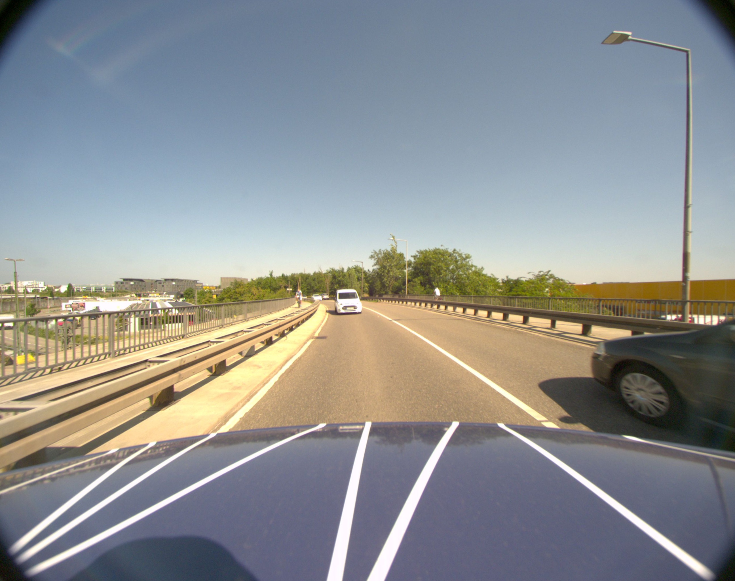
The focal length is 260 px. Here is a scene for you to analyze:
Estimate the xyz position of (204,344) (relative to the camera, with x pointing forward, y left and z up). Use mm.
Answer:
(7671, 4876, -1529)

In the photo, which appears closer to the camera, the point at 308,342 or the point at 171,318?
the point at 171,318

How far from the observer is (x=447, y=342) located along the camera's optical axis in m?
8.09

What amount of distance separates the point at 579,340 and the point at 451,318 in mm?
7230

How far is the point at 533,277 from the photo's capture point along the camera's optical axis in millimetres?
46841

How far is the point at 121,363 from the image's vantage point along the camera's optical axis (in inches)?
223

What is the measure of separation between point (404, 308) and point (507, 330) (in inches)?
534

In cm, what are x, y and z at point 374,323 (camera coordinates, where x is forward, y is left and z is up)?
(1340, -31, -158)

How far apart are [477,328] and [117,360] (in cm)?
1140

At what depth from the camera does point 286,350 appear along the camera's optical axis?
7.34 metres

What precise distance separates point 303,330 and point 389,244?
3450 centimetres

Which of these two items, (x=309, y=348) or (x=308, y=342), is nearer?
(x=309, y=348)

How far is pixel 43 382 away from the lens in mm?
4449

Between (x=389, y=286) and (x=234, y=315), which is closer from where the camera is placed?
(x=234, y=315)

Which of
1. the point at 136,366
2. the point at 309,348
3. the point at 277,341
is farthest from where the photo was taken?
the point at 277,341

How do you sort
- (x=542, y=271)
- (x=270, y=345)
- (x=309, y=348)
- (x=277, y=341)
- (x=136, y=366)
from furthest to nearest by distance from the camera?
(x=542, y=271) → (x=277, y=341) → (x=309, y=348) → (x=270, y=345) → (x=136, y=366)

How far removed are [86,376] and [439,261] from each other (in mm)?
36706

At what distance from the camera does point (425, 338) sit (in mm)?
8830

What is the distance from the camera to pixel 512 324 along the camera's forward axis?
10943mm

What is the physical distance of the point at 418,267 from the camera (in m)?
37.6

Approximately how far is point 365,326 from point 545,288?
3715 cm

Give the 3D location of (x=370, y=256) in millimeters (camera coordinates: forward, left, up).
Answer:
(50148, -340, 7242)

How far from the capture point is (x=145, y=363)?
5643 millimetres
